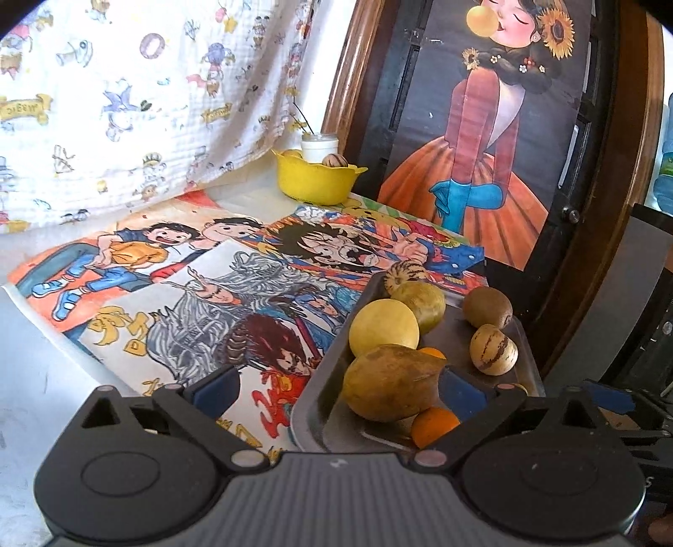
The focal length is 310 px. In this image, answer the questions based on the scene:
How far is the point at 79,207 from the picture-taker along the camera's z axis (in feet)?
0.793

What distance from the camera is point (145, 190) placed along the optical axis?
0.329 meters

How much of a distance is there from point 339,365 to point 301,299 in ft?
0.305

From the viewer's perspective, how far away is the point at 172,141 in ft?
1.093

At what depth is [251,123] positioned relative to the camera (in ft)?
1.692

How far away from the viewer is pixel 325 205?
68.7 centimetres

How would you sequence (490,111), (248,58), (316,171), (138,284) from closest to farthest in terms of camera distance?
1. (138,284)
2. (248,58)
3. (316,171)
4. (490,111)

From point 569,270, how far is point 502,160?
451 millimetres

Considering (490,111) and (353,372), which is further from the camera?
(490,111)

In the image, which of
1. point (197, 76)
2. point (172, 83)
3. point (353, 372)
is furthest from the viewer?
point (197, 76)

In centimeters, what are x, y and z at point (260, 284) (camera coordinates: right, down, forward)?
(-8.1, -0.8, 31.5)

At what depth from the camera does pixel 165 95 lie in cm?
28.0

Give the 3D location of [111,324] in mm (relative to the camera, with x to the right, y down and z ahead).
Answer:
(-168, 24, 184)

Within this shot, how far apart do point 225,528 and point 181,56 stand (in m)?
0.441

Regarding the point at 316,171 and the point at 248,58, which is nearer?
the point at 248,58

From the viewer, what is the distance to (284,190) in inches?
25.56

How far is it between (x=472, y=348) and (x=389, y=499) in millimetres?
256

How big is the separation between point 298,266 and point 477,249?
1.172 ft

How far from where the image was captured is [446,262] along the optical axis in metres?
0.514

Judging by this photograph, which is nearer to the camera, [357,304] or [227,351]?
[227,351]

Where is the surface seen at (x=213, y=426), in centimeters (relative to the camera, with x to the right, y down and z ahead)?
(-3.3, 3.5, 7.2)

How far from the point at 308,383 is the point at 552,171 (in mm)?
1090

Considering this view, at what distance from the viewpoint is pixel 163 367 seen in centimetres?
17.3
